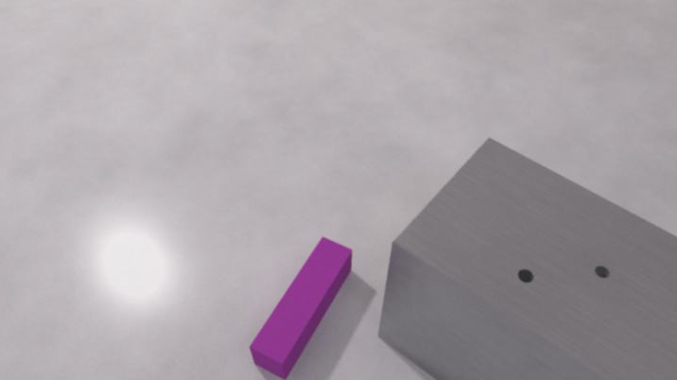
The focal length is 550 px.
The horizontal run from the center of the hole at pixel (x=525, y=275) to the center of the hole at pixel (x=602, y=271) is 2.6 cm.
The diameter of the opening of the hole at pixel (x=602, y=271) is 0.5 cm.
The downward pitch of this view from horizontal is 51°.
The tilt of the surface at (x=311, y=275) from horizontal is 0°.
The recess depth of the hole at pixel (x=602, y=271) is 0.4 cm.
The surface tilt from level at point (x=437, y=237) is 0°.
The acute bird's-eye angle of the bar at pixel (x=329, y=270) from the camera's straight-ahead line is 27°.
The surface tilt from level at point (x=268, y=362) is 90°.
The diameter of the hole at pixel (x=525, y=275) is 0.5 cm.
